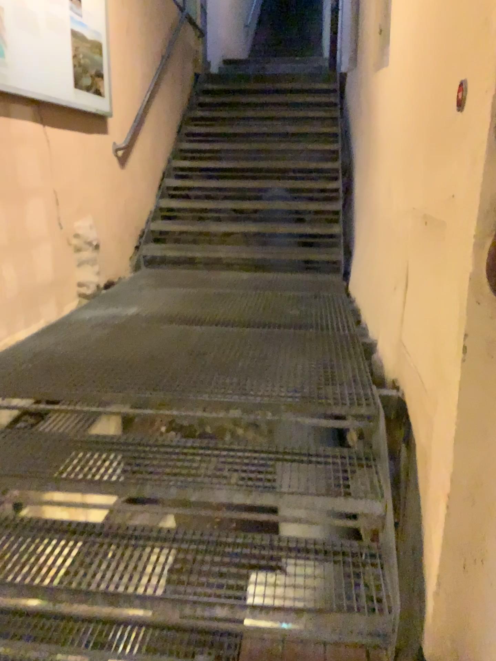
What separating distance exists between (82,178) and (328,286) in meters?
1.79

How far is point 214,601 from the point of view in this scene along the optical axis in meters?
1.53

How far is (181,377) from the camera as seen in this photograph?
2182 mm

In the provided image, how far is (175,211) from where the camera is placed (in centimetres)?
483

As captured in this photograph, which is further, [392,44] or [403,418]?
[392,44]

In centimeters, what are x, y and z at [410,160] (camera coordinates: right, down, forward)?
(60, -59, 201)

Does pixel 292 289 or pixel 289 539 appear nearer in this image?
pixel 289 539

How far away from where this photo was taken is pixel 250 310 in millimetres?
3271

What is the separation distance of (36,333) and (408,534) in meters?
1.95

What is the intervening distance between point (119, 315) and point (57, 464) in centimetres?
134

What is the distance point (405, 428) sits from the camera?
196 centimetres

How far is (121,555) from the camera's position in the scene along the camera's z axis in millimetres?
1688

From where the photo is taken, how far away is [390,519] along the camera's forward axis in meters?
1.79

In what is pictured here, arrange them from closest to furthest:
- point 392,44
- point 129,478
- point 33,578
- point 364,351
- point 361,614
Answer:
point 361,614 → point 33,578 → point 129,478 → point 364,351 → point 392,44

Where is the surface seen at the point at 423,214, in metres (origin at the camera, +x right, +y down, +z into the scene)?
(0.55, -0.34, 1.73)

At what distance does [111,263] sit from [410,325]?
260 cm

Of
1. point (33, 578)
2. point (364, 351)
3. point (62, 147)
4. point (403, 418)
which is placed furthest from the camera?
point (62, 147)

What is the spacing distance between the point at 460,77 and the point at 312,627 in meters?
1.45

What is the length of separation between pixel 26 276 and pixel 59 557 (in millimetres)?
1508

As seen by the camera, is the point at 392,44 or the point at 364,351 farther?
the point at 392,44

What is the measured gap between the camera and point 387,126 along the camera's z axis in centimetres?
304

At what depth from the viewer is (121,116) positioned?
4160 mm

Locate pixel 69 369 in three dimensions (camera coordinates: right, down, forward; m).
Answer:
(-0.72, 0.19, 2.24)
